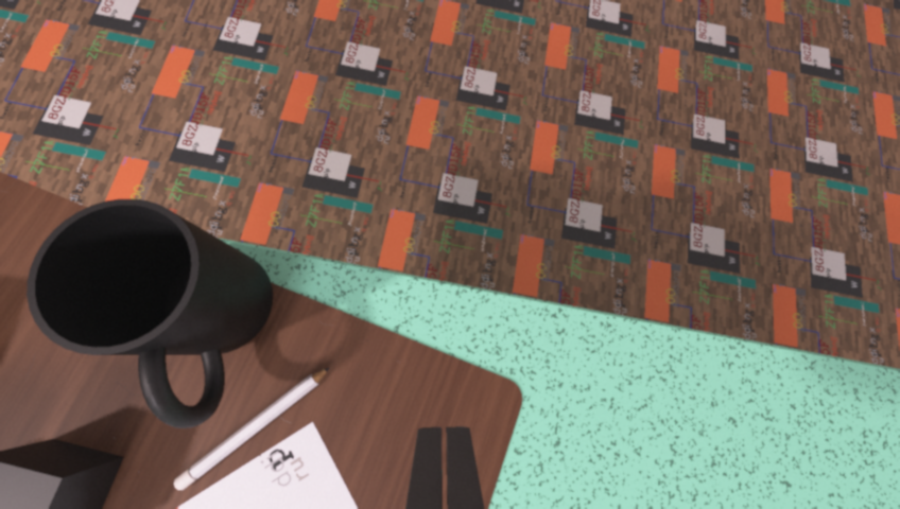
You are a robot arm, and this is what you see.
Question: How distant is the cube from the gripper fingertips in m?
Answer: About 0.214 m.

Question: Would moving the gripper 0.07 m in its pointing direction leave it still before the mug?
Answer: Yes.

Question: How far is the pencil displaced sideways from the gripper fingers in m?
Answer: Left: 0.114 m.

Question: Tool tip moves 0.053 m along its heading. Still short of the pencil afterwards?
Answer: Yes.

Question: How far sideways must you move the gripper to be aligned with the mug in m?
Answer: Left: 0.171 m.

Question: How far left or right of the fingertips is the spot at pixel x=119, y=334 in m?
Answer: Left: 0.159 m.

